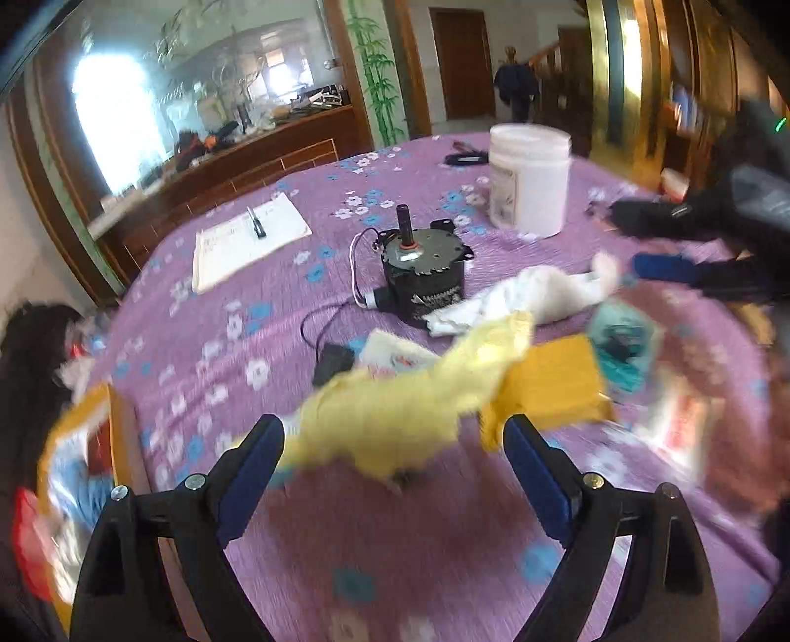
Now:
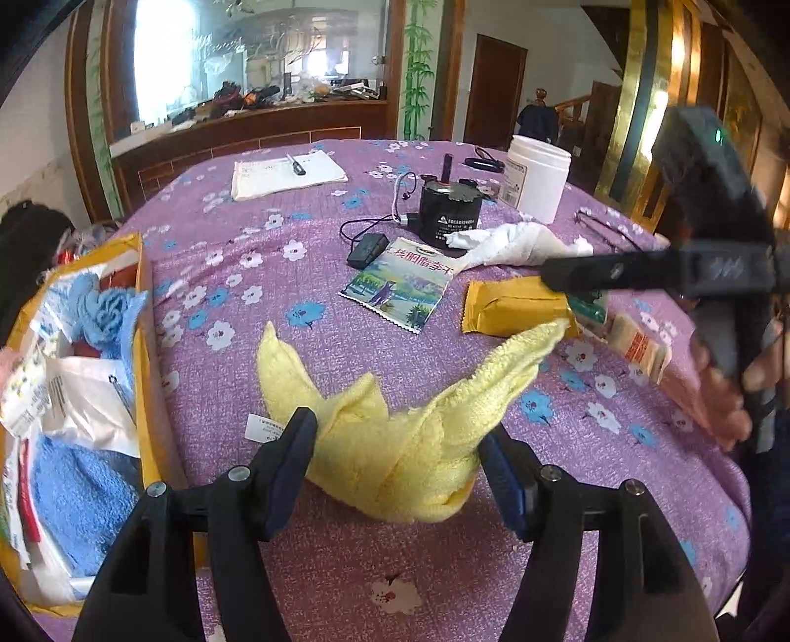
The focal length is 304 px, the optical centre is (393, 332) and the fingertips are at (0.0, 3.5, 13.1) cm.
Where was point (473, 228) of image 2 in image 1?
[459, 298]
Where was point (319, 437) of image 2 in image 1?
out of view
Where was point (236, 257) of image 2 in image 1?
[200, 395]
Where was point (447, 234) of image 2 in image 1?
[426, 315]
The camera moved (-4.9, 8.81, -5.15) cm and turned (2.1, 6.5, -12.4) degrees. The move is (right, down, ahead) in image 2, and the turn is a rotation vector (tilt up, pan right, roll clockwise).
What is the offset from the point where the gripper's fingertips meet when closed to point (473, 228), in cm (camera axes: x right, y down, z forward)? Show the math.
In image 1: (459, 298)
Lens distortion: small
Without the rotation = (459, 298) rotated by (-2.1, -6.5, 12.4) degrees = (428, 321)
Parallax in y = 321 - 228 = 93 px
Pixels from centre = 321 - 332 = -11 px
Depth = (focal length × move down - pixels from centre × move ahead) / parallax = (304 × 8.81 - (-11) × (-5.15)) / 93 = (2678.24 - 56.65) / 93 = 2621.59 / 93 = 28.2 cm
Right of the camera ≈ 7.9 cm
Down from the camera ≈ -10.3 cm
From the fingertips = (right, down, depth) - fingertips = (7.9, -10.3, 28.2) - (0.0, 3.5, 13.1) = (7.9, -13.8, 15.1) cm
Would the fingertips close on that exact spot? no
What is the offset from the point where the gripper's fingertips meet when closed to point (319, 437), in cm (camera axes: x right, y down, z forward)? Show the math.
In image 1: out of view, so can't triangulate
Depth ≈ 11.1 cm
Right of the camera ≈ -2.9 cm
Down from the camera ≈ 4.1 cm
From the fingertips = (right, down, depth) - fingertips = (-2.9, 4.1, 11.1) - (0.0, 3.5, 13.1) = (-2.9, 0.6, -2.0) cm
Would the fingertips close on that exact spot? maybe
